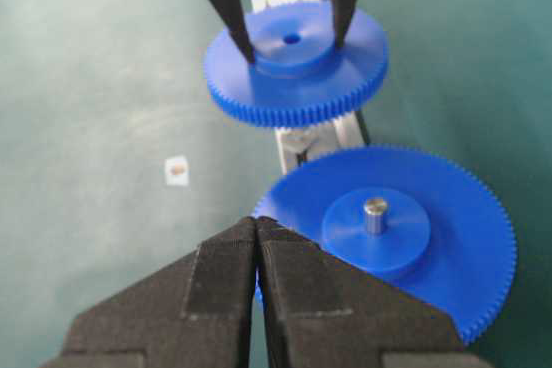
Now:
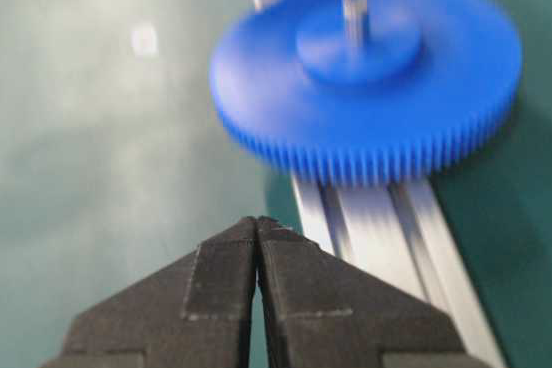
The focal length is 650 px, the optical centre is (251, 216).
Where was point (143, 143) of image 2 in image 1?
hidden
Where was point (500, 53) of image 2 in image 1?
[498, 249]
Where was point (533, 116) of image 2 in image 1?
[525, 286]
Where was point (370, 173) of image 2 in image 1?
hidden
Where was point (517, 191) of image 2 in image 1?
[509, 363]
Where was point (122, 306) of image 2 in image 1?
on the gripper
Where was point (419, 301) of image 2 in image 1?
on the gripper
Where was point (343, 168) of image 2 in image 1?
hidden
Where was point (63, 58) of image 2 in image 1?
[103, 186]
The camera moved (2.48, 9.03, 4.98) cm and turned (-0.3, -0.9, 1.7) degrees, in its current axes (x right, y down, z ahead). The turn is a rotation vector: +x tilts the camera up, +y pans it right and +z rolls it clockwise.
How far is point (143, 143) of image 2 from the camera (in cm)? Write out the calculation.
In image 1: hidden, so can't triangulate
Depth ≈ 39.3 cm
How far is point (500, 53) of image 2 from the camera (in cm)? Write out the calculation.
In image 1: (498, 249)
Lens distortion: small
Without the rotation = (498, 249) rotated by (0.3, 0.9, -1.7) degrees = (511, 238)
Parallax in y = 238 − 53 = 185 px
Pixels from centre = 238 − 216 = 22 px
Depth = (focal length × move down − pixels from centre × move ahead) / parallax = (650 × 9.03 − 22 × 4.98) / 185 = (5869.5 − 109.56) / 185 = 5759.94 / 185 = 31.1 cm
